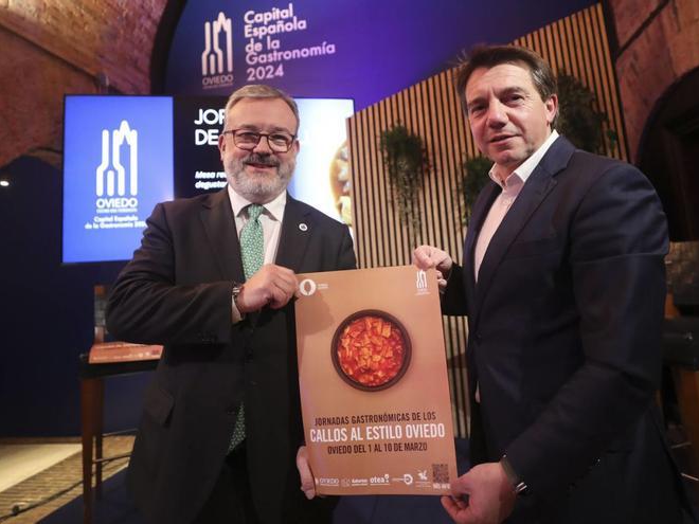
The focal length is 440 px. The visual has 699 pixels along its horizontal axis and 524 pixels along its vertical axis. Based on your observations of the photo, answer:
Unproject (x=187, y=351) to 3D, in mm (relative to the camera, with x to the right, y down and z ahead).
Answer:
(-429, 239, 1153)

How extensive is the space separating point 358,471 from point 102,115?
4040 millimetres

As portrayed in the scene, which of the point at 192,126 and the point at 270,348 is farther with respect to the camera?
the point at 192,126

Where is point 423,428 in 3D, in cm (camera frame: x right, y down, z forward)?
(16, 37, 98)

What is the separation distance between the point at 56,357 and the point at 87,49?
320 centimetres

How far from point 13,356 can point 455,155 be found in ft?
16.9

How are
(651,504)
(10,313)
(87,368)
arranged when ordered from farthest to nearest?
(10,313)
(87,368)
(651,504)

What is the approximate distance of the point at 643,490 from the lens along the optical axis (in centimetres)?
91

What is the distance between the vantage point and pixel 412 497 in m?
3.06

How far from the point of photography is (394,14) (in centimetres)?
511

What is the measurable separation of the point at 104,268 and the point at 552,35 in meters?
5.02

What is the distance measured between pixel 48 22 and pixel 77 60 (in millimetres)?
385

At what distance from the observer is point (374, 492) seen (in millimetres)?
996

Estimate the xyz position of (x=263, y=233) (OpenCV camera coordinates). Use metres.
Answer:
(-0.26, -0.09, 1.31)

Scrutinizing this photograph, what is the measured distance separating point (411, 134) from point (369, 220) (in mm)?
1026

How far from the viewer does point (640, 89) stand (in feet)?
11.7

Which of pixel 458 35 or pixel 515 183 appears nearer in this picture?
pixel 515 183

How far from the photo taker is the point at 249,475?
109 cm

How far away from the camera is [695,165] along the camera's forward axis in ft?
11.3

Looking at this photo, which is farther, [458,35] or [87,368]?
[458,35]

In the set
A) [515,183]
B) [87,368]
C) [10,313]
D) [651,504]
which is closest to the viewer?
[651,504]

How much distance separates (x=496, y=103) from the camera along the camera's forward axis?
113 cm

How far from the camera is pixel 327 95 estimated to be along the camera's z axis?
5.29 metres
